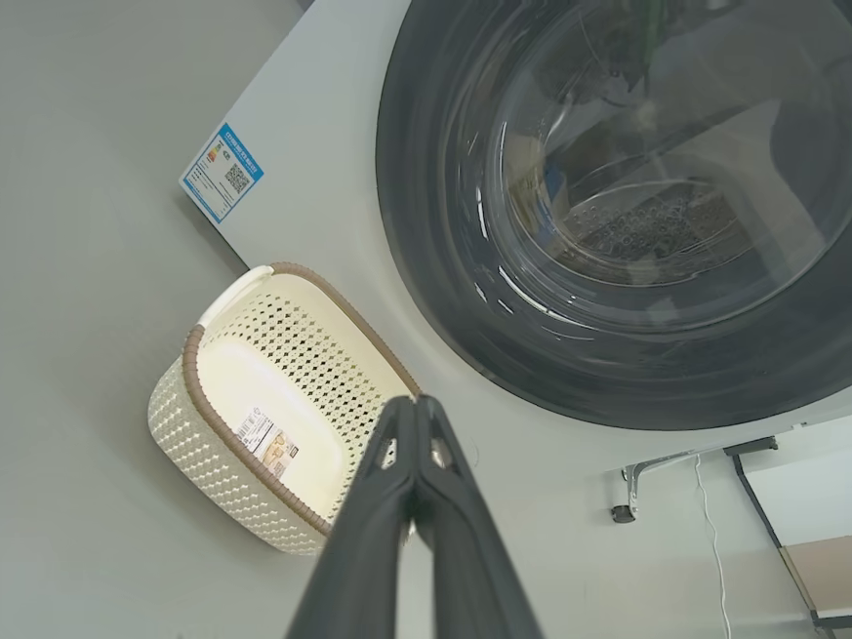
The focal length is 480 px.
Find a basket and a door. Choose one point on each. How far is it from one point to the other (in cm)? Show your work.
Basket: at (275, 401), depth ≈ 59.7 cm
Door: at (705, 206), depth ≈ 43.2 cm
Offset in the image plane ≈ 48.0 cm
Depth offset = 59.7 − 43.2 = 16.5 cm
Straight-line distance = √(offset in the image plane² + depth offset²) = √(48.0² + 16.5²) = 50.8 cm
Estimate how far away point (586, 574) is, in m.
1.04
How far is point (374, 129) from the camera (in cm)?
47.2
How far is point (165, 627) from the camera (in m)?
0.41
